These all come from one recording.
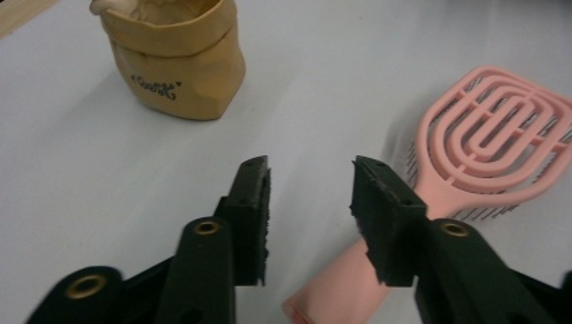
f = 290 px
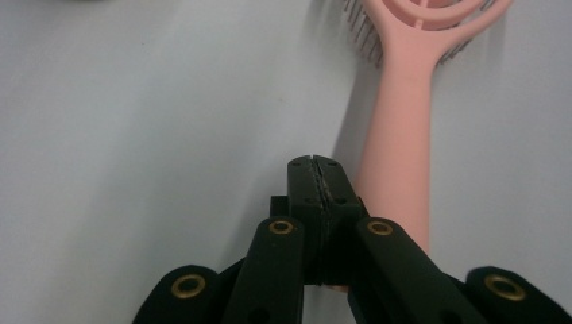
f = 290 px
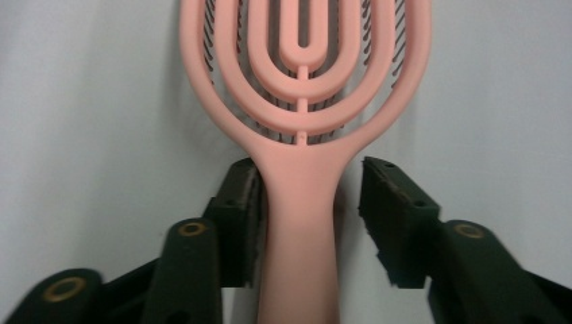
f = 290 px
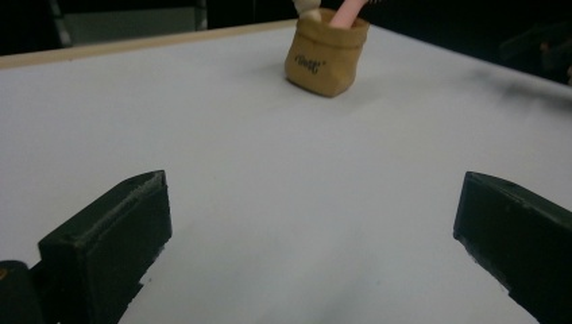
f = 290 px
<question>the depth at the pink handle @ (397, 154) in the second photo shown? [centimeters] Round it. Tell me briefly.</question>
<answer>About 9 cm.</answer>
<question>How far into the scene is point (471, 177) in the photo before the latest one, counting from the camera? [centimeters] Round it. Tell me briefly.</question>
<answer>Depth: 12 cm.</answer>
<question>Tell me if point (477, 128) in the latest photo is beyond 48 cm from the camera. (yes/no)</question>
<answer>no</answer>
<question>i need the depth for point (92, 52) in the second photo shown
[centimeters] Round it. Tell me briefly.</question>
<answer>15 cm.</answer>
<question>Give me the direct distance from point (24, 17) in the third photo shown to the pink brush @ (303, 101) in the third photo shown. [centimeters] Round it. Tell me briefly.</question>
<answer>Roughly 13 cm in a straight line.</answer>
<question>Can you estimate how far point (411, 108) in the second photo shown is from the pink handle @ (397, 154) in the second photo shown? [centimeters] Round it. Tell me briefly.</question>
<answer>About 3 cm.</answer>
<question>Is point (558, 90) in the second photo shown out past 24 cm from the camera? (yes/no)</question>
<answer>no</answer>
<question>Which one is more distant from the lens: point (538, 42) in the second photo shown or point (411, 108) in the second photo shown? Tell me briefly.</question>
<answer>I think point (538, 42) in the second photo shown.</answer>
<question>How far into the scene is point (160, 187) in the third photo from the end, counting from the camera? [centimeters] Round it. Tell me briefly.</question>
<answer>Estimated at 13 cm.</answer>
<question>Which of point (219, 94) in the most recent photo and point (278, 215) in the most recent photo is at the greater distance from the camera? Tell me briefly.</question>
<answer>Point (219, 94) in the most recent photo, I'd say.</answer>
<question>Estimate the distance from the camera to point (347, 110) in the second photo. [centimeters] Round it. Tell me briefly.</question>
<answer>Around 14 cm.</answer>
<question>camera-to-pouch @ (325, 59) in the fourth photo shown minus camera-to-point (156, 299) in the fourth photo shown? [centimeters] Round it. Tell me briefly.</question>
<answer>17 cm behind.</answer>
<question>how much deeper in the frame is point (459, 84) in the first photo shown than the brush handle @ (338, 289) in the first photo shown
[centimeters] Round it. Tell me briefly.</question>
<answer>About 6 cm.</answer>
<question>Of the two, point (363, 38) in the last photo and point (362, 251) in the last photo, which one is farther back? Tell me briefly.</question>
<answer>Point (363, 38) in the last photo is more distant.</answer>
